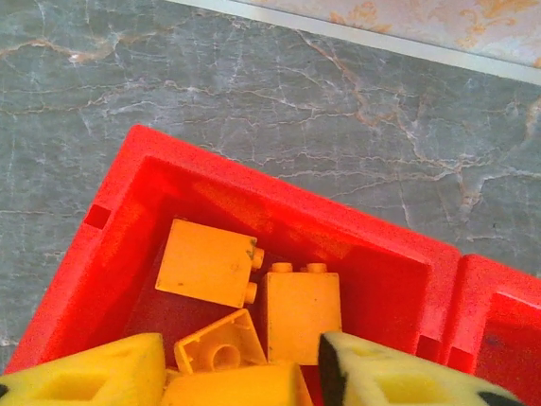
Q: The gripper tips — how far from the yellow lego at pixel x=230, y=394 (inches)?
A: 0.5 in.
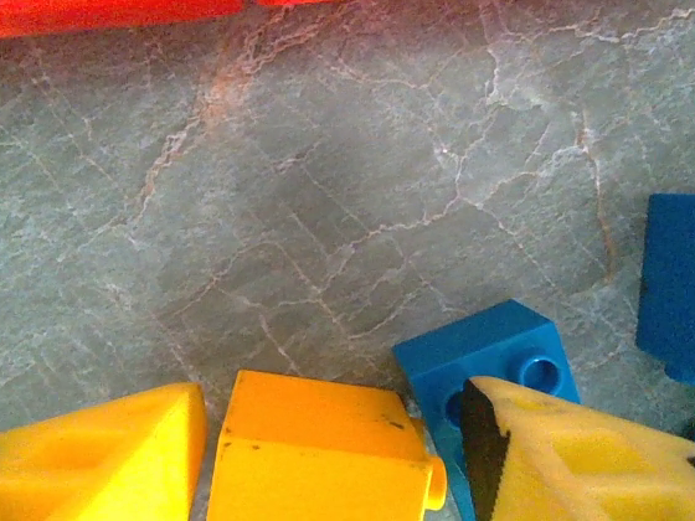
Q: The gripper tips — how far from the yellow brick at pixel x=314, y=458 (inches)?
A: 0.4 in.
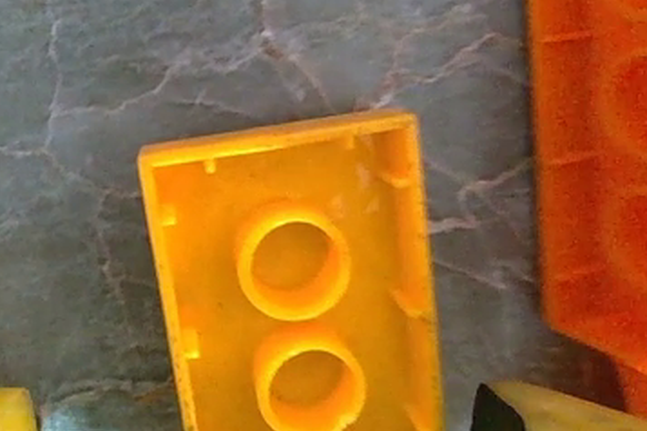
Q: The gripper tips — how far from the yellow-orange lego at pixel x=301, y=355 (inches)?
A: 0.5 in.
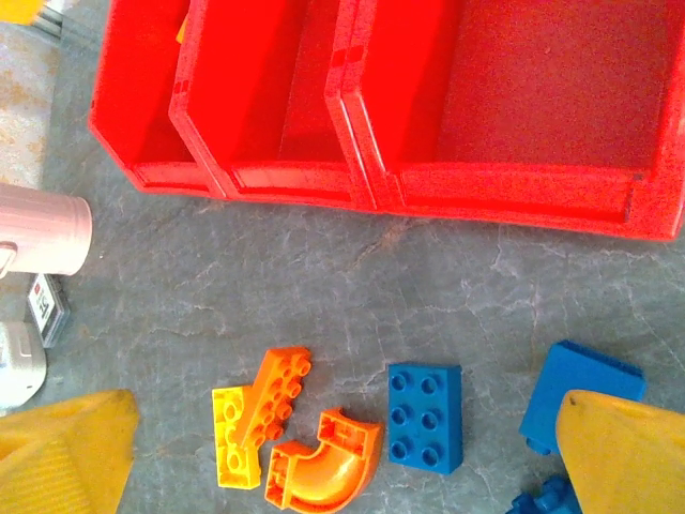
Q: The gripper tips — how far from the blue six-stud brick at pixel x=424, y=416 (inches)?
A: 4.6 in.
